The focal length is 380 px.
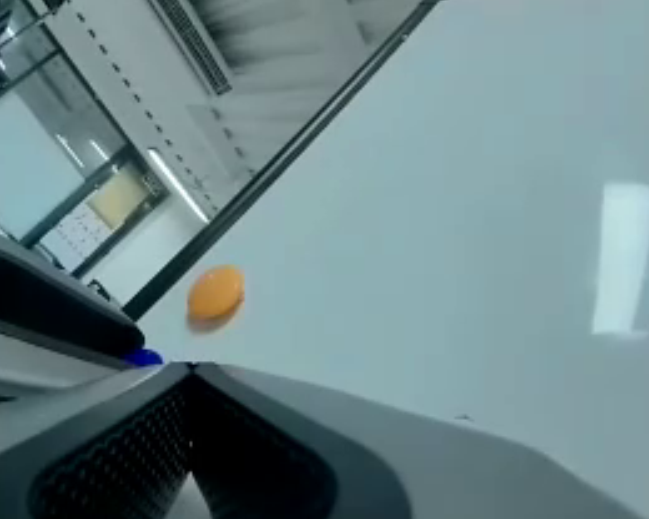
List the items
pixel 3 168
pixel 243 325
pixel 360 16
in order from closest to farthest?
pixel 243 325 → pixel 360 16 → pixel 3 168

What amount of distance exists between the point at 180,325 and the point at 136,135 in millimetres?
3956

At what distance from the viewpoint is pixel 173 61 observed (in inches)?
84.63

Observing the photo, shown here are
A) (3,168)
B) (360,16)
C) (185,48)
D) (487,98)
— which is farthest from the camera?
(3,168)

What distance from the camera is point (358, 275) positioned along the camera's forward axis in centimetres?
15.7

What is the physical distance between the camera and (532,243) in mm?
137

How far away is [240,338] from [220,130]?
131.23 inches

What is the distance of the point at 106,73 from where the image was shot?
10.083 ft

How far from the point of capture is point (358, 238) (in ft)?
0.56

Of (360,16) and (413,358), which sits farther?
(360,16)

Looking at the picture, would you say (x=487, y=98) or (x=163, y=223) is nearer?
(x=487, y=98)

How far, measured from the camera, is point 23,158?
2898 mm

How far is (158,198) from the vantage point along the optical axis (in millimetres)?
3648

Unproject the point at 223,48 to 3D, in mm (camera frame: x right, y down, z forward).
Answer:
(-620, -1430, 2263)

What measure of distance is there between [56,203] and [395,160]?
13.527ft

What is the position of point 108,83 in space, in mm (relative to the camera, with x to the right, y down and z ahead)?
(-2108, -1772, 3115)

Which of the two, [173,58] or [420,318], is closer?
[420,318]

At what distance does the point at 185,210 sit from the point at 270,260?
394.1cm

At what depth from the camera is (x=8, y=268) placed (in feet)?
0.37

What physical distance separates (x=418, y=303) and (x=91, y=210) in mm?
3922

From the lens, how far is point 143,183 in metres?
3.52

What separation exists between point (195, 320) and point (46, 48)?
434.0cm

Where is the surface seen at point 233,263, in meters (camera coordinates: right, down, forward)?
(-0.044, 0.003, 0.186)
